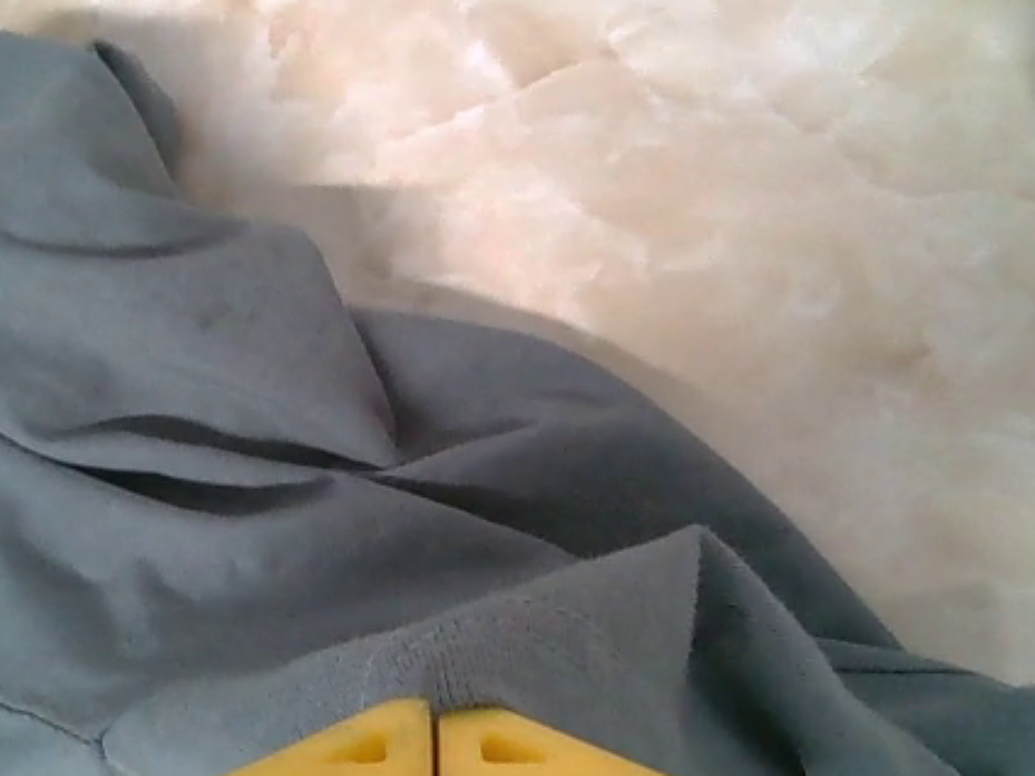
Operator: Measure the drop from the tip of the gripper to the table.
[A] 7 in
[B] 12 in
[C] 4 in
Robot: [A]
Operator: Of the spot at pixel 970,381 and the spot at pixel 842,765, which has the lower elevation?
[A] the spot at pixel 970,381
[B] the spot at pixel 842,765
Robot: [A]
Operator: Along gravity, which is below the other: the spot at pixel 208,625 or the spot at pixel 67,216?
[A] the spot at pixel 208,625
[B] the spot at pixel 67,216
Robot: [A]
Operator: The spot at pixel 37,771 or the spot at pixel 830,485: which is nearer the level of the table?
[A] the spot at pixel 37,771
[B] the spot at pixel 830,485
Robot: [B]
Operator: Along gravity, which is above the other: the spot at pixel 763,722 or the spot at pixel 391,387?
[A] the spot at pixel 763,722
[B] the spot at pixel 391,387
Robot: [A]
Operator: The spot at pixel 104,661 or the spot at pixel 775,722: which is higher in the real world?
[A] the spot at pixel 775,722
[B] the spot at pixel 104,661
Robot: [A]
